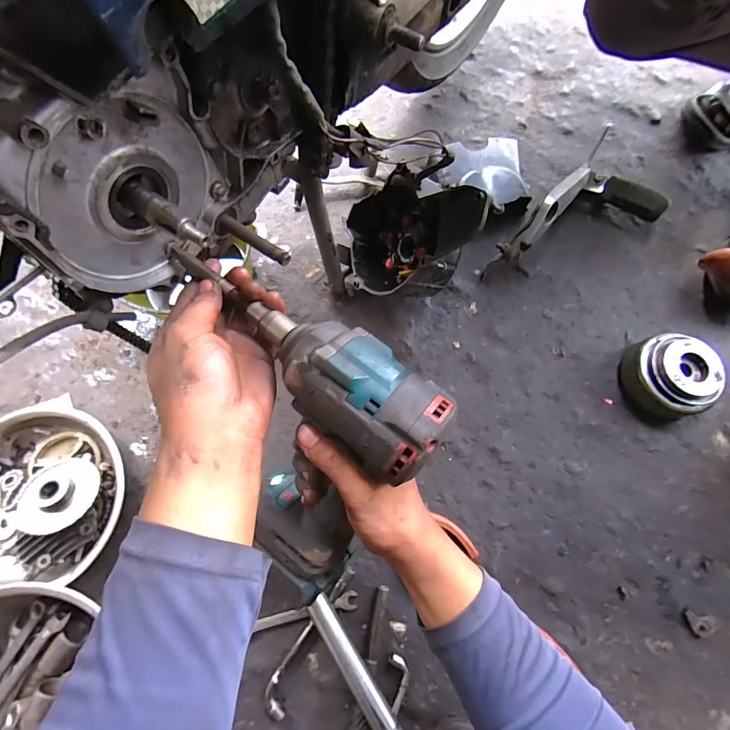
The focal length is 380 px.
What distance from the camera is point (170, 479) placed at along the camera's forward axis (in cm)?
20.2

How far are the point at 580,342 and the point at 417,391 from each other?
40.9cm

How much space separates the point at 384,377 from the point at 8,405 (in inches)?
22.21

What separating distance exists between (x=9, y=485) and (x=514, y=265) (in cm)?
72.8

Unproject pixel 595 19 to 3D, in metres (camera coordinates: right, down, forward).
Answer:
(0.294, -0.440, 0.478)

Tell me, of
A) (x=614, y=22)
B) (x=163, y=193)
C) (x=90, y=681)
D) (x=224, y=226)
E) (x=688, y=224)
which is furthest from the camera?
(x=688, y=224)

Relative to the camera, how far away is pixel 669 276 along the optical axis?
1.811ft

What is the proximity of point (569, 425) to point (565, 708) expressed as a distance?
0.322m

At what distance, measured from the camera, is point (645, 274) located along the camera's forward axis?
56.1 cm

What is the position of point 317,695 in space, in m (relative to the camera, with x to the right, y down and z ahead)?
(-0.053, 0.371, 0.421)

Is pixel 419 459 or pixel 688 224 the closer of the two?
pixel 419 459

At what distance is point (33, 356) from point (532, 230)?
0.698 metres

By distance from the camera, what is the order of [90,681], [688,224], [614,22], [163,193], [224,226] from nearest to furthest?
[90,681]
[163,193]
[224,226]
[614,22]
[688,224]

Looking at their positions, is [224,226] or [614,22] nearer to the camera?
[224,226]

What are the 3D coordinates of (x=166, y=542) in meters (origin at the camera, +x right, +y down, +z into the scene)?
(-0.101, 0.090, 0.190)

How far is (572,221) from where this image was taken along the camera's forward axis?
59.0 centimetres

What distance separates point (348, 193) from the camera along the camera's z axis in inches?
23.74

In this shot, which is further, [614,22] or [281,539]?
[614,22]

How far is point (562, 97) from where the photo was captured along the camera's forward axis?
2.183 feet

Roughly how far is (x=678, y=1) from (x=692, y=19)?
3.1 cm

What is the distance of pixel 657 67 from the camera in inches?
27.35

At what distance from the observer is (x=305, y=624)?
1.435 feet

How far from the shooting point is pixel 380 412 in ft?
0.713
